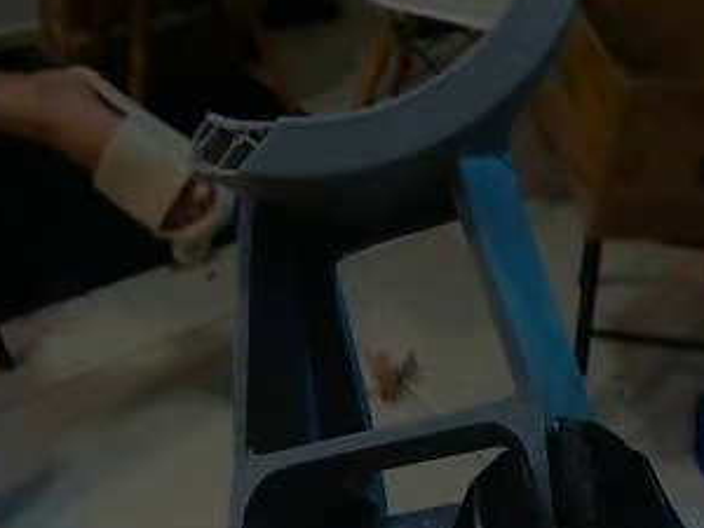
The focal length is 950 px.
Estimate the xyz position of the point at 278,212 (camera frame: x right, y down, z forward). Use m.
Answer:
(-0.010, -0.007, 0.132)

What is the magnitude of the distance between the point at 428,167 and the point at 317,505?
1.77 inches

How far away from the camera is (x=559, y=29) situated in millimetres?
114

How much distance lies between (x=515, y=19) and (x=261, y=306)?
0.161 ft

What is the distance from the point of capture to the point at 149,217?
0.96 m

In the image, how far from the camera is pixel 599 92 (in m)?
0.83

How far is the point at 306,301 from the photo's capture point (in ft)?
0.45

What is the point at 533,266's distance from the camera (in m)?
0.12

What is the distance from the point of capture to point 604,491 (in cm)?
8.4

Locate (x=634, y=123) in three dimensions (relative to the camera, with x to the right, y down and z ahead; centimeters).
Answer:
(24.0, -12.1, 80.0)

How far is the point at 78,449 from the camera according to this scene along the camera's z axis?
3.805ft

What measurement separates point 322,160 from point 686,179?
770mm

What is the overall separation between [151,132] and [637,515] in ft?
2.99

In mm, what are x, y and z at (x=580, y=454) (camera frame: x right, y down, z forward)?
(22, 18, 90)

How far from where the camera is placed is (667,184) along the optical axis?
82.2 centimetres

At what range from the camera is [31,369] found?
1.27 meters

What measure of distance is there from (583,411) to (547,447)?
0.01 meters
